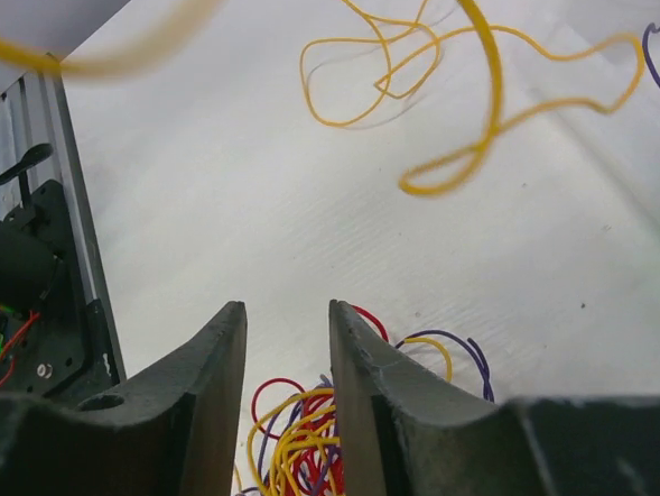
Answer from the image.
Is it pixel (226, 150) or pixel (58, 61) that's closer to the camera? Pixel (226, 150).
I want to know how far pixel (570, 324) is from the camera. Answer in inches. Approx. 8.9 inches.
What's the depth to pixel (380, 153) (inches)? Approx. 11.9 inches.
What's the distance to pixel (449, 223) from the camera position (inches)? Approx. 10.5 inches.
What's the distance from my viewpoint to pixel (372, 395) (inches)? Approx. 3.0 inches.
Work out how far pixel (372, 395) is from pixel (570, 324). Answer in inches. Approx. 7.1 inches.
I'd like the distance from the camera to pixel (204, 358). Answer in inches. Approx. 3.7 inches.
